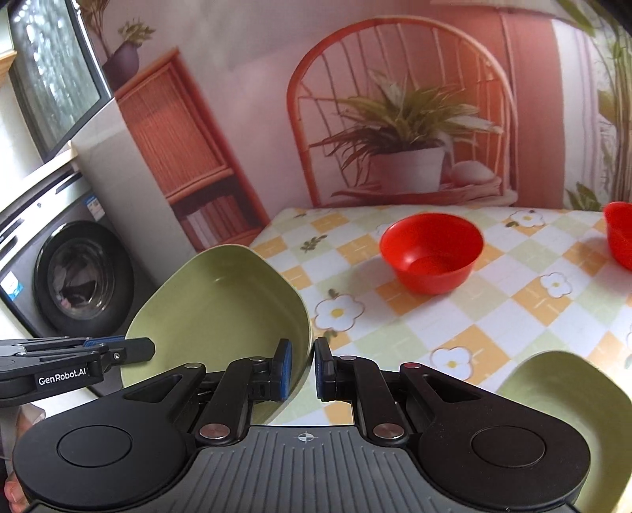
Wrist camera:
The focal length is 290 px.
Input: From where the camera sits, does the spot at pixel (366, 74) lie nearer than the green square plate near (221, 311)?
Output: Nope
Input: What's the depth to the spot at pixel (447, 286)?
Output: That's 0.290 metres.
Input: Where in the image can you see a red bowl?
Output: (433, 253)
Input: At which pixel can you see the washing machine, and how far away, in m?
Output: (78, 284), 1.059 metres
